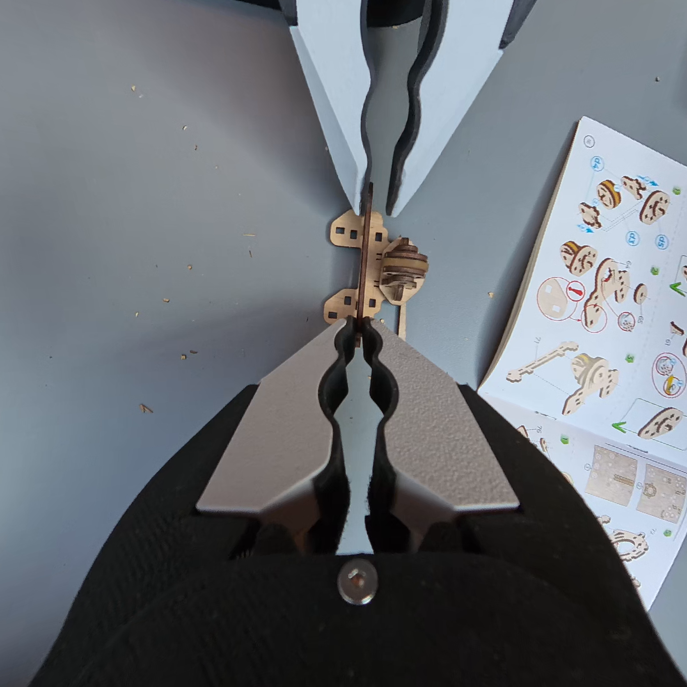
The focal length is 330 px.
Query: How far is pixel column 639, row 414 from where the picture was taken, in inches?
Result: 6.6 in
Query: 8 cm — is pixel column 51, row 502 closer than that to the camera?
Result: no
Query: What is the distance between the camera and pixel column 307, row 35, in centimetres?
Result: 10.0 cm
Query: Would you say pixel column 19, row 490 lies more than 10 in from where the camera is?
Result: no
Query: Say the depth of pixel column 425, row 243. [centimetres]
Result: 16.9 cm
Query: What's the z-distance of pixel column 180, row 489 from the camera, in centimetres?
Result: 6.9 cm
